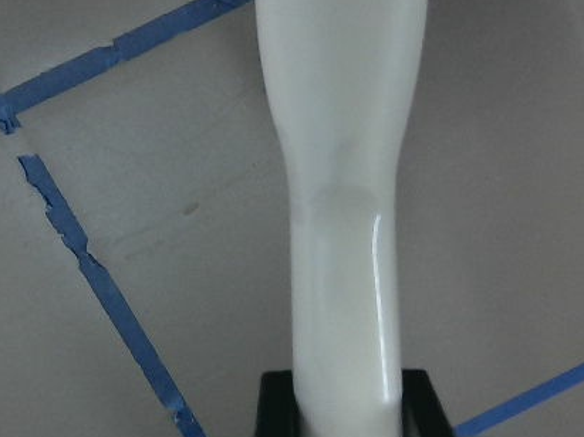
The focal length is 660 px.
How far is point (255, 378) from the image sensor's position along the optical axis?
1.041ft

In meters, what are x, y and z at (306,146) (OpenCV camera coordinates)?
(0.003, -0.016, 0.144)

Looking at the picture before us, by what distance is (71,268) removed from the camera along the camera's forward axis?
11.39 inches

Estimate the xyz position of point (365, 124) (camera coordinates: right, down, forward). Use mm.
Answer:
(16, -20, 140)

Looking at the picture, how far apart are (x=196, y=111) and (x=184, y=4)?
0.142ft

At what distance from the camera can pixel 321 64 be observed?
0.139 metres

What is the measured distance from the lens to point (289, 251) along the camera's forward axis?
299 millimetres

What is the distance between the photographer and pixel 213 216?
0.289 m

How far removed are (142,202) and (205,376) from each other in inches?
3.52

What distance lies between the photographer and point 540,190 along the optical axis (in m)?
0.304

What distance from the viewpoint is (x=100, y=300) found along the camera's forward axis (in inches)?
11.64

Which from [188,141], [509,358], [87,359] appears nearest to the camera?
[188,141]

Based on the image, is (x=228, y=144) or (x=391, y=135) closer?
(x=391, y=135)

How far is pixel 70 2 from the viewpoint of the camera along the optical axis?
10.03 inches

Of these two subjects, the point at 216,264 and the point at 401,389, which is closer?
the point at 401,389

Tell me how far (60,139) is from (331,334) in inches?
6.92

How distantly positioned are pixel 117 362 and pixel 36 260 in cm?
6.0

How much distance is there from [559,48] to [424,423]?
0.209 meters

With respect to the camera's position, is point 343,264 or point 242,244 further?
point 242,244

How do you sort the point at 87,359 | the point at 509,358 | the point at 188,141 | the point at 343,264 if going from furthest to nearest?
the point at 509,358
the point at 87,359
the point at 188,141
the point at 343,264

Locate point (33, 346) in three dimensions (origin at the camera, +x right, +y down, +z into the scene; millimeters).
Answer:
(-115, 57, 299)

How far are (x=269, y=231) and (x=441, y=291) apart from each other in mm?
87

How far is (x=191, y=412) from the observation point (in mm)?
319
